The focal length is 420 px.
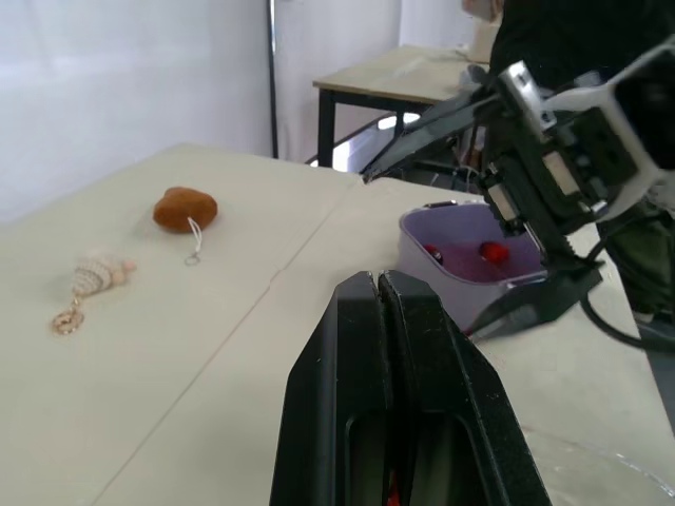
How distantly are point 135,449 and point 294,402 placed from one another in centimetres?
30.6

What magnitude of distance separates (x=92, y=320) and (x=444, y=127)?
386mm

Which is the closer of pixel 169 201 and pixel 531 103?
pixel 531 103

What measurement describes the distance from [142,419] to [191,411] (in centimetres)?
3.7

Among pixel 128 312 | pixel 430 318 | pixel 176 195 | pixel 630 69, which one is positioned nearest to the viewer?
pixel 430 318

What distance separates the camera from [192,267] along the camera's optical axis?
1.594 feet

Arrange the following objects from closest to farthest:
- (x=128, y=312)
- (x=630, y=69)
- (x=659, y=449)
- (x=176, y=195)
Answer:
(x=630, y=69), (x=659, y=449), (x=128, y=312), (x=176, y=195)

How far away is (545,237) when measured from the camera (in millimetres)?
186

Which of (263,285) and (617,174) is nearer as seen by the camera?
(617,174)

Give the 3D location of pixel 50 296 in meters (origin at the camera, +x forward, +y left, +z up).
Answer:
(0.430, 0.304, -0.046)

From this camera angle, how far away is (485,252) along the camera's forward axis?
48.9 cm

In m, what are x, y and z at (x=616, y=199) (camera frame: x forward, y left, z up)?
(0.167, -0.113, 0.022)

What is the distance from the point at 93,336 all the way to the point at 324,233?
29.4 cm

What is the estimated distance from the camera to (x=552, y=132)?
16.9cm

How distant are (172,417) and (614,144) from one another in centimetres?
33.8

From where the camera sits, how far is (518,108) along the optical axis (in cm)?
17.4

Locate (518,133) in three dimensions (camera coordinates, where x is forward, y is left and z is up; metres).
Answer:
(0.178, -0.077, 0.052)

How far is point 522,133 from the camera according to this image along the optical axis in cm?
17.7

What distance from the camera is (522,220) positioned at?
191mm

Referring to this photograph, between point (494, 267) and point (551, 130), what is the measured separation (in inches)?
12.86

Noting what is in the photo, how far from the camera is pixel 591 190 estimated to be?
0.547 feet

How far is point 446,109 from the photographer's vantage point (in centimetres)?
18.6
